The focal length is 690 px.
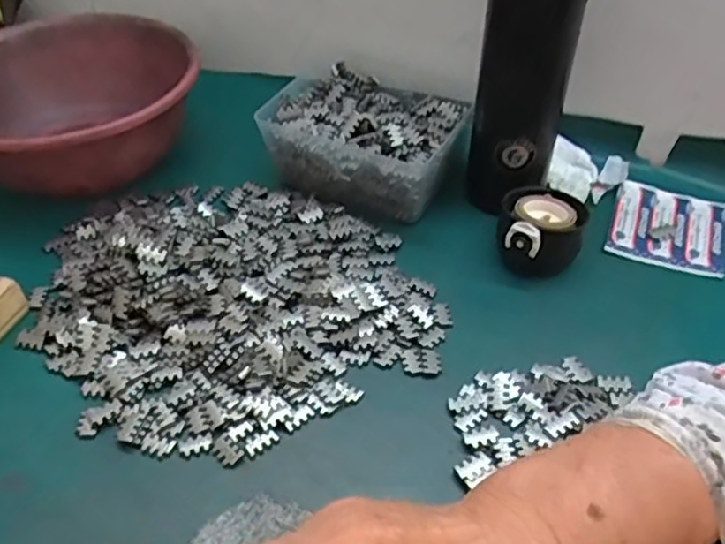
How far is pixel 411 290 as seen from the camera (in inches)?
19.28

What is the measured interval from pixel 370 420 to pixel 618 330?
0.668ft

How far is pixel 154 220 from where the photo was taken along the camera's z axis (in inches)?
20.59

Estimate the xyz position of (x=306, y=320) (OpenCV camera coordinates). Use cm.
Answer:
(-3.8, 3.3, 46.6)

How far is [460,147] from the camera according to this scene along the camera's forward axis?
54.9 centimetres

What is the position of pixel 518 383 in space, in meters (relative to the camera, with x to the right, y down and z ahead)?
(0.098, 0.070, 0.424)

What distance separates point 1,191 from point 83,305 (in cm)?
17.6

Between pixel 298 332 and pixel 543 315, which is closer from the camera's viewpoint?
pixel 298 332

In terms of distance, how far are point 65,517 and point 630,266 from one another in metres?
0.412

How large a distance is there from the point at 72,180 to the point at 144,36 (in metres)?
0.171

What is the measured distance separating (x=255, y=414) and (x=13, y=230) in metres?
0.283

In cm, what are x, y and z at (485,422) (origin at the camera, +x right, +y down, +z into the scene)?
(7.4, 9.1, 40.7)

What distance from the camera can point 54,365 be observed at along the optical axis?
0.451 meters

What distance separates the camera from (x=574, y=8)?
461 millimetres

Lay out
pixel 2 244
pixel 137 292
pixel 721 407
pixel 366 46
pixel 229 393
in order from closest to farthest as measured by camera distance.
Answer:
pixel 721 407
pixel 229 393
pixel 137 292
pixel 2 244
pixel 366 46

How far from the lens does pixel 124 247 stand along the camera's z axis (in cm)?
49.4

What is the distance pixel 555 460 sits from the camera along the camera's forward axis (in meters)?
0.284

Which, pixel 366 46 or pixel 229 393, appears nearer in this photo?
pixel 229 393

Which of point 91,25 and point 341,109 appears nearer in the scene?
point 341,109

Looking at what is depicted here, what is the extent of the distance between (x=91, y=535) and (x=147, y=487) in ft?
0.123

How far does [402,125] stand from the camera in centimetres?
55.7

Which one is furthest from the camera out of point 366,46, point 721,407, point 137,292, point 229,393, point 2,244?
point 366,46

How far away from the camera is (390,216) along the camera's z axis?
0.557 metres
